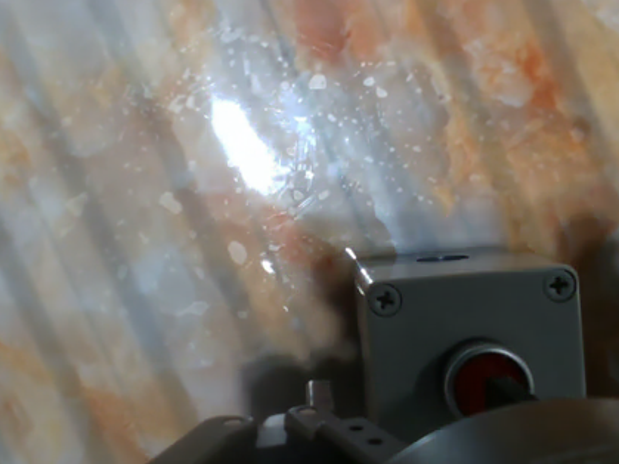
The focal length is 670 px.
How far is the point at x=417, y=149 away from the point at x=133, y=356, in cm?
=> roughly 16.6cm
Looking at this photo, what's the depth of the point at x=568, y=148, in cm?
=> roughly 31.5cm
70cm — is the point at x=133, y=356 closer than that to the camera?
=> yes
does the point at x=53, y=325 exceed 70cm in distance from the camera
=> no
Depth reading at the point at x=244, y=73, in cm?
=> roughly 31.1cm
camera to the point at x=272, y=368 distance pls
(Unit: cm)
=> roughly 31.8cm
